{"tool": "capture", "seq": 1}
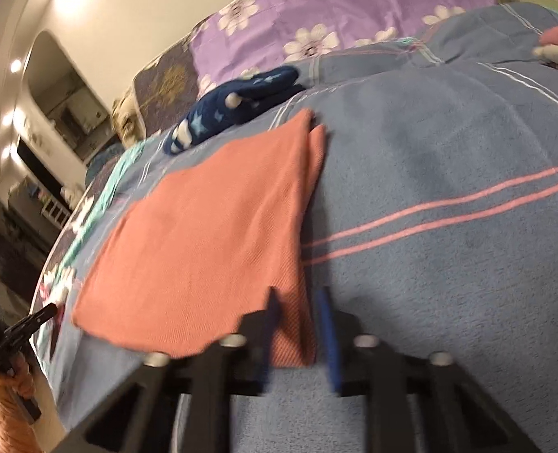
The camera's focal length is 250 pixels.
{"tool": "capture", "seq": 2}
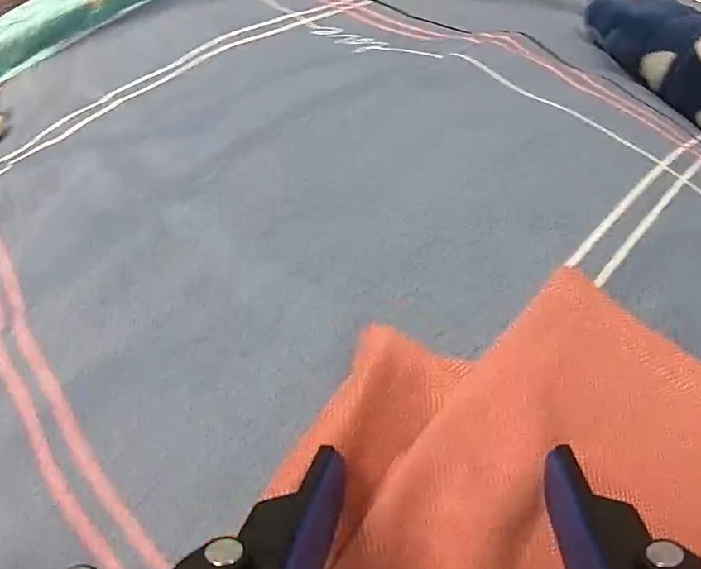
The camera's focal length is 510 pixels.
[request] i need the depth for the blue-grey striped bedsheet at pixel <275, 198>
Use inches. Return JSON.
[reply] {"estimate_in": 8.5}
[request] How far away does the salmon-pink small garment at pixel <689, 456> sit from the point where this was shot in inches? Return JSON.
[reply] {"estimate_in": 5.1}
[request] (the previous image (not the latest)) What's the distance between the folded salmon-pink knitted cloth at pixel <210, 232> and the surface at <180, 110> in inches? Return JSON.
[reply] {"estimate_in": 49.1}
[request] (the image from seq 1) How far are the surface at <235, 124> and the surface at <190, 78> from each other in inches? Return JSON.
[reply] {"estimate_in": 37.6}
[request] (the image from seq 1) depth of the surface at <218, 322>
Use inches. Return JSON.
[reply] {"estimate_in": 5.8}
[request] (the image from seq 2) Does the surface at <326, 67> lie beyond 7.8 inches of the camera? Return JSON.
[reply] {"estimate": true}
